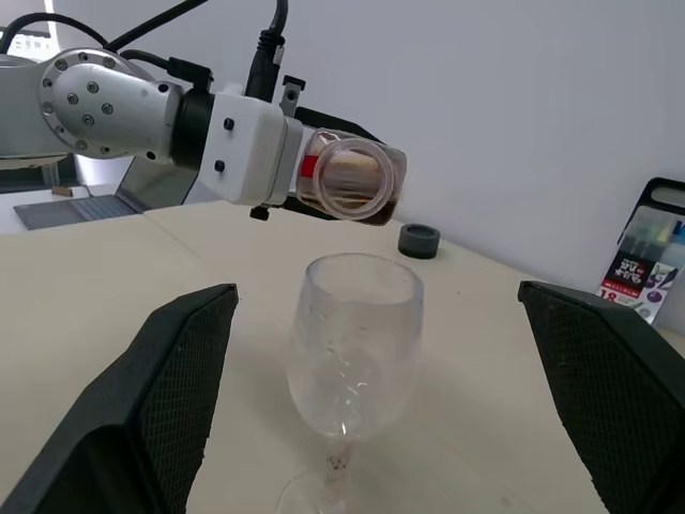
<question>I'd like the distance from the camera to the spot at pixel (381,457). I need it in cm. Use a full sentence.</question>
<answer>The spot at pixel (381,457) has a depth from the camera of 31.0 cm.</answer>
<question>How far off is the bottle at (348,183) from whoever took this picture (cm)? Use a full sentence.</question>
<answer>Looking through the camera, the bottle at (348,183) is about 20.0 cm away.</answer>
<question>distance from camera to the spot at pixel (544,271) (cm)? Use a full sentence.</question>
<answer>The camera is separated from the spot at pixel (544,271) by 65.6 cm.</answer>
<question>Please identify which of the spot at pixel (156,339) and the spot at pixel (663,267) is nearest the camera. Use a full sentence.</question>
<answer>Measured from the camera, the closer of the spot at pixel (156,339) and the spot at pixel (663,267) is the spot at pixel (156,339).</answer>
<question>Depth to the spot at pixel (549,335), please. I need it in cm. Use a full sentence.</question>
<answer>Seen from the camera, the spot at pixel (549,335) lies at a depth of 9.0 cm.</answer>
